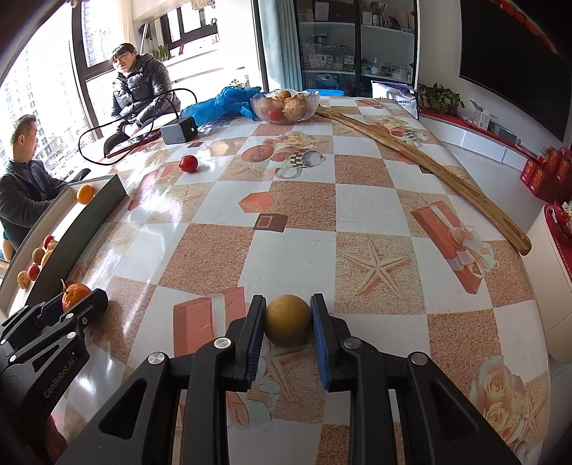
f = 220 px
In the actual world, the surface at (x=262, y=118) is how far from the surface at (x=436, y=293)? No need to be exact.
0.36 meters
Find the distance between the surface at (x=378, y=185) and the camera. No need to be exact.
0.20 meters
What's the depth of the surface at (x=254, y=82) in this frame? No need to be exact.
1.14 meters
